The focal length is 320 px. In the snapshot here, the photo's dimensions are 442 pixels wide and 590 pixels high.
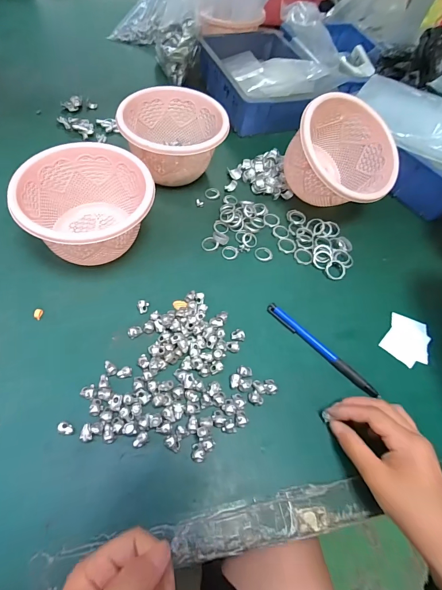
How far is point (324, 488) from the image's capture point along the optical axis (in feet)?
1.024

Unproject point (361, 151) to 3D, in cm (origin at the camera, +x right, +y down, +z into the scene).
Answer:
(20.3, -21.3, 48.8)

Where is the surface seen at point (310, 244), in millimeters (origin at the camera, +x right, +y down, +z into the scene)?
(117, -71, 446)

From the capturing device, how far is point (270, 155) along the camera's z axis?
511 millimetres

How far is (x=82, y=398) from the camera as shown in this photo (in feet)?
1.000

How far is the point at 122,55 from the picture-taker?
2.066 ft

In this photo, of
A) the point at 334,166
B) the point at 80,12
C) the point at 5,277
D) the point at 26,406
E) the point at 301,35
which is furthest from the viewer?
the point at 80,12

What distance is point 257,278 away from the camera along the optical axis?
413 mm

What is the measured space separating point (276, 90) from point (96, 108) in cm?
31.6

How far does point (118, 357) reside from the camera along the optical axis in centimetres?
33.1

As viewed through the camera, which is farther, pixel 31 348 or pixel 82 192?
pixel 82 192

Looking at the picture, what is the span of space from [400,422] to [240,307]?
0.179 meters

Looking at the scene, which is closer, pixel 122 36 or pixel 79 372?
pixel 79 372

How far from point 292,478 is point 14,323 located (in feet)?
1.026

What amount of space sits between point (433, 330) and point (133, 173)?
0.397m

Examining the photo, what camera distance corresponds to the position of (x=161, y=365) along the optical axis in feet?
1.081

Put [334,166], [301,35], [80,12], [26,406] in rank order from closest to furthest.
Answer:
1. [26,406]
2. [334,166]
3. [301,35]
4. [80,12]

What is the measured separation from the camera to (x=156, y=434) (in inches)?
12.07

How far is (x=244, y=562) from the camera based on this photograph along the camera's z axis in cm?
46.8

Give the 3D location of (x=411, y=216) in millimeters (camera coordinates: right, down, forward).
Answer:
(281, -122, 513)

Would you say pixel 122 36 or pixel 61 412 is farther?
pixel 122 36

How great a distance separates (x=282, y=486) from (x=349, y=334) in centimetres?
18.3

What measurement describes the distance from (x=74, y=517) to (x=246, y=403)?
17.4 cm
